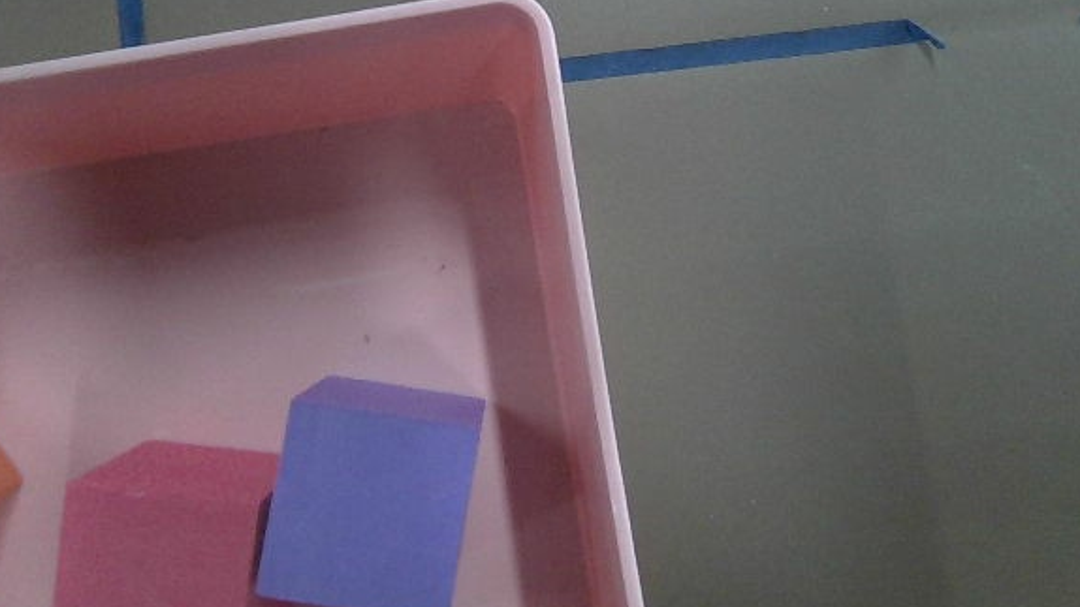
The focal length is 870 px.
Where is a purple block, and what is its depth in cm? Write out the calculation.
Pixel: (371, 502)
Opposite edges: (277, 482), (464, 513)
Size in the image = √((464 - 277)² + (513 - 482)²) = 190 px
Real size ≈ 5.9 cm
Depth = focal length · real size / size in the image = 870 · 5.9 / 190 = 27.0 cm
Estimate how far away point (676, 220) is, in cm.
34.4
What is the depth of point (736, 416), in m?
0.338
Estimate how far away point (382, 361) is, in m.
0.337
